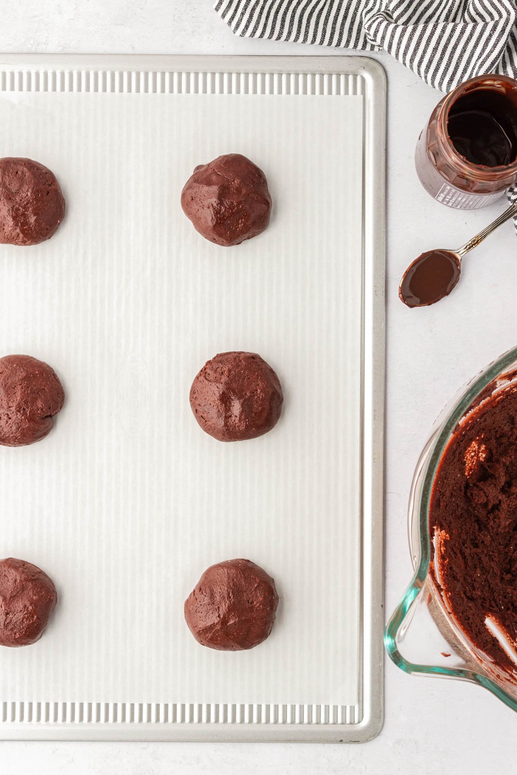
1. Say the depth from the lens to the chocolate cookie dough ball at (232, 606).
436 mm
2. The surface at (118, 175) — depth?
459 mm
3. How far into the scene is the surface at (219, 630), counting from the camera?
436 mm
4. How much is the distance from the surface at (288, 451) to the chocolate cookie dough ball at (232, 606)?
83 mm
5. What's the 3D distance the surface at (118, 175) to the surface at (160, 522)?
181 mm
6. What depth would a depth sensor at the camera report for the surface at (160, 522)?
458 mm
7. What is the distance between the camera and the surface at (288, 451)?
458 mm
